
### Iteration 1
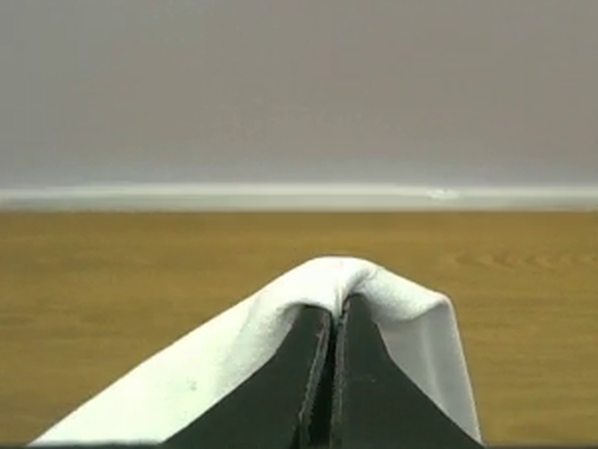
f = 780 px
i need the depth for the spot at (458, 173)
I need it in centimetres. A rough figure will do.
The spot at (458, 173) has a depth from the camera of 78cm.

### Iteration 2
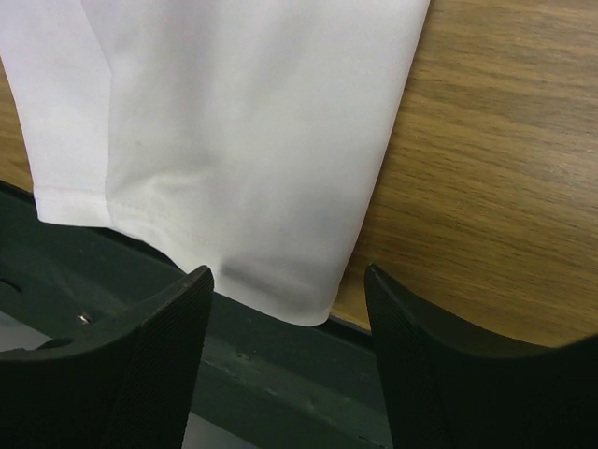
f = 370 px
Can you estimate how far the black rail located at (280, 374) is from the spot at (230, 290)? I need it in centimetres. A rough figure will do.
The distance separating the spot at (230, 290) and the black rail located at (280, 374) is roughly 7cm.

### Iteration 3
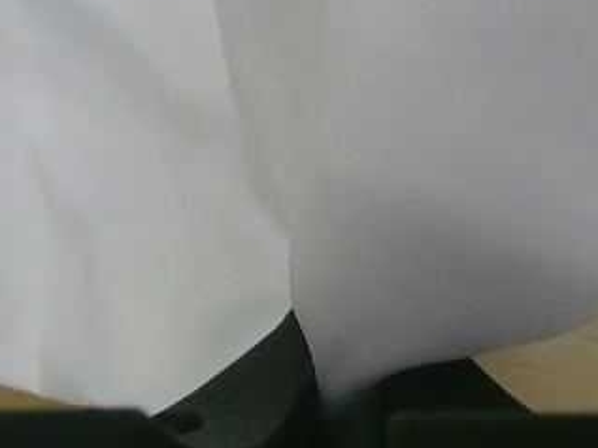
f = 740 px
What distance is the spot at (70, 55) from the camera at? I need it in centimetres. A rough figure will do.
The distance between the lens and the spot at (70, 55) is 20cm.
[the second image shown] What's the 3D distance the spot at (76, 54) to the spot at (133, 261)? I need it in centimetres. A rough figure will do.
distance from the spot at (76, 54) to the spot at (133, 261) is roughly 11cm
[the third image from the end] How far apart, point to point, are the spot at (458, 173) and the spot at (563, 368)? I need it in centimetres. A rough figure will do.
As the crow flies, the spot at (458, 173) to the spot at (563, 368) is 23cm.
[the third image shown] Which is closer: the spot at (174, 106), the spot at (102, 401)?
Between the spot at (174, 106) and the spot at (102, 401), the one more in the foreground is the spot at (174, 106).
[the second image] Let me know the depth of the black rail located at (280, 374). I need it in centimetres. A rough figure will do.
Along the camera's viewing axis, the black rail located at (280, 374) is 21cm out.
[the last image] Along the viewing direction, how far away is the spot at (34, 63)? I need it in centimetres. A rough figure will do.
The spot at (34, 63) is at a depth of 21cm.
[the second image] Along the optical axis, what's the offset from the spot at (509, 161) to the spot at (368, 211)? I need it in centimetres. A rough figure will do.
The camera's distance to the spot at (368, 211) is greater than its distance to the spot at (509, 161) by 3cm.
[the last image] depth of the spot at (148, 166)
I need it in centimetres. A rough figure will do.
From where the picture was taken, the spot at (148, 166) is about 21cm away.
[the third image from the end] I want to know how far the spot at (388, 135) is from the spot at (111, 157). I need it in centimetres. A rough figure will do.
The 3D distance between the spot at (388, 135) and the spot at (111, 157) comes to 32cm.
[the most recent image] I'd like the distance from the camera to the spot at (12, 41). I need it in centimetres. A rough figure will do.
The range from the camera to the spot at (12, 41) is 21cm.
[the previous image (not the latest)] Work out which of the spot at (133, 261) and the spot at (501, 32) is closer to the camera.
Between the spot at (501, 32) and the spot at (133, 261), the nearer to the camera turns out to be the spot at (501, 32).
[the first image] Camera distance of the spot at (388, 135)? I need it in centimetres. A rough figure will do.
The camera's distance to the spot at (388, 135) comes out to 77cm.
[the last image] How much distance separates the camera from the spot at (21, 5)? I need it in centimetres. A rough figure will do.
From where the picture was taken, the spot at (21, 5) is about 20cm away.
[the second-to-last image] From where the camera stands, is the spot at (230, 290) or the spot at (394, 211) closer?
Comparing the spot at (230, 290) with the spot at (394, 211), the nearer to the camera is the spot at (394, 211).
